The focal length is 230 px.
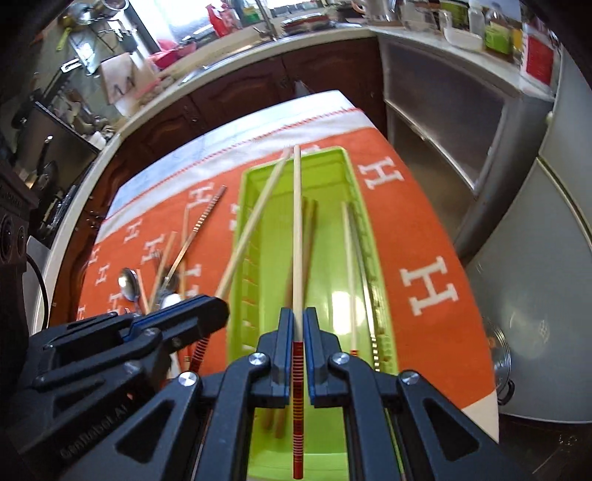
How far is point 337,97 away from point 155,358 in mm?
508

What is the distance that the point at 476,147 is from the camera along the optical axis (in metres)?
0.369

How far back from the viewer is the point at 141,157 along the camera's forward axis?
2.508 ft

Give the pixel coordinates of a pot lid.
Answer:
[498, 355]

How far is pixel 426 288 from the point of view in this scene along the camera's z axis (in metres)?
0.177

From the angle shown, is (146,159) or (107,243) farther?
(146,159)

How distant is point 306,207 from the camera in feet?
0.822

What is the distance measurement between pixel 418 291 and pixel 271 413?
0.167 m

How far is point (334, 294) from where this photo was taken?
19.8 centimetres

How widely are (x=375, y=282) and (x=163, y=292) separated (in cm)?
24.1

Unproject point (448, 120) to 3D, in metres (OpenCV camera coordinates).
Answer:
(0.409, -0.363, 0.426)

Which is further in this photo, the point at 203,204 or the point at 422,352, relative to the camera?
the point at 203,204

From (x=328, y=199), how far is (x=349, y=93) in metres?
0.781

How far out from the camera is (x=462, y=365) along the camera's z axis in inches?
5.33

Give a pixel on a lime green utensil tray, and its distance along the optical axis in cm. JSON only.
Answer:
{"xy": [333, 255], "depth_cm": 21.6}

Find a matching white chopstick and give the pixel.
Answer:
(297, 229)

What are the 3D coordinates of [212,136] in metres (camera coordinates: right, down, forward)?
(-0.193, -0.272, 0.443)

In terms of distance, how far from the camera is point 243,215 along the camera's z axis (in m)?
0.220

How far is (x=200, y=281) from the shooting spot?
0.819 ft

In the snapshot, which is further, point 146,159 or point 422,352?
point 146,159
